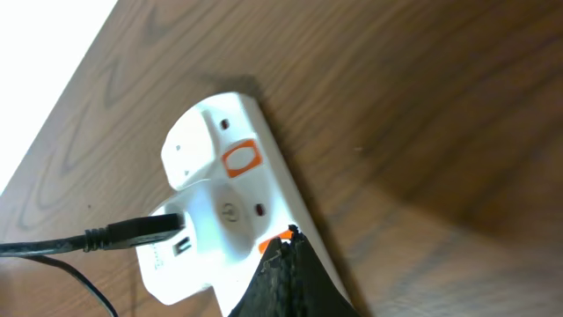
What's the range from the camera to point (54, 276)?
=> 0.362 m.
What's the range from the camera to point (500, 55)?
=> 0.116 m.
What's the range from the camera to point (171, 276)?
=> 0.135 m.
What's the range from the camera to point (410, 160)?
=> 0.133 m.
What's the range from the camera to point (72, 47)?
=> 0.340 m.
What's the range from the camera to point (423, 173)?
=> 0.130 m.
